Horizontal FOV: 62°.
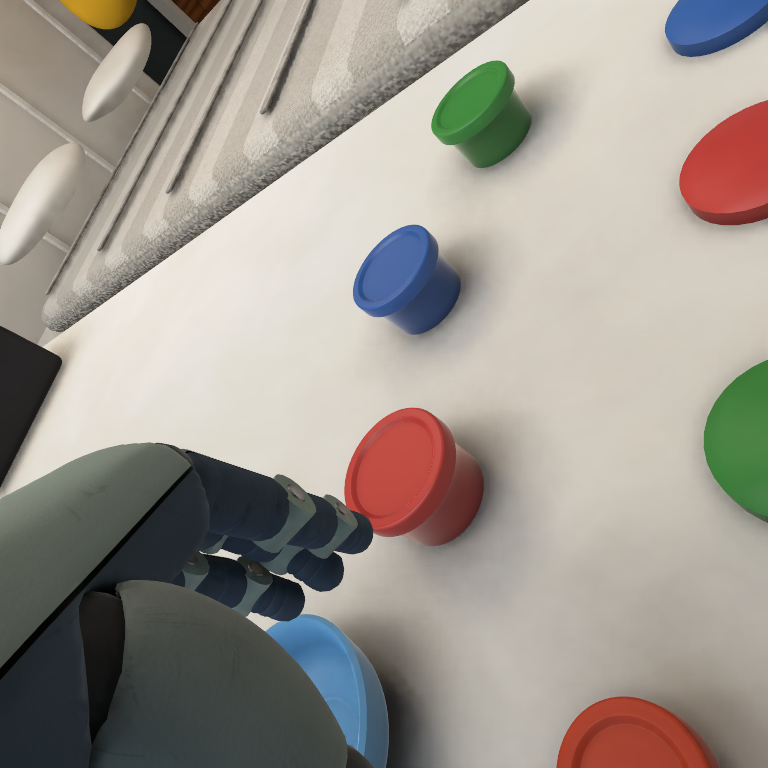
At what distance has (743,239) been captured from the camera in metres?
0.258

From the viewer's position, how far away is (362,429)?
1.213 feet

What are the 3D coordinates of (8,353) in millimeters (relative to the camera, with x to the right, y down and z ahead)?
(-526, -43, 891)

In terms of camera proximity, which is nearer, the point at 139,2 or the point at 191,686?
the point at 191,686

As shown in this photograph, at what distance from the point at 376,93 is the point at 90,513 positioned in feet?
3.442

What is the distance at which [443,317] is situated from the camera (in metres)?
0.365

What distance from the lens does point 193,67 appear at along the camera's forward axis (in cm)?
200.1

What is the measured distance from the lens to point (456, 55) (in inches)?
20.87

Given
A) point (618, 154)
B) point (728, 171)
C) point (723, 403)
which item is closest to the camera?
point (723, 403)

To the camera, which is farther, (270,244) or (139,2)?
(139,2)

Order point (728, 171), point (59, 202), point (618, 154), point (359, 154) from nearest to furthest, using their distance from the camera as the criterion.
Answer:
1. point (728, 171)
2. point (618, 154)
3. point (359, 154)
4. point (59, 202)

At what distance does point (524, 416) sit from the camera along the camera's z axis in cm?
29.1

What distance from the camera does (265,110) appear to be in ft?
3.854

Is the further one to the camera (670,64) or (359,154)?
(359,154)

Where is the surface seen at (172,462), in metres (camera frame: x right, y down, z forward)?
(-0.037, 0.014, 0.111)

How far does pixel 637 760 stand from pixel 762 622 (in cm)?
5.7

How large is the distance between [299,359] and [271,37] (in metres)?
1.324

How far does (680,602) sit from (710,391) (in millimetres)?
78

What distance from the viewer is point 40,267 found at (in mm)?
2330

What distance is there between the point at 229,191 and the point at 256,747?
1.293 meters

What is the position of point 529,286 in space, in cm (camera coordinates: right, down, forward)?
(7.6, -5.1, 33.1)

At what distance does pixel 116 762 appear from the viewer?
0.067 meters

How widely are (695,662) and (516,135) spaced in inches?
12.31
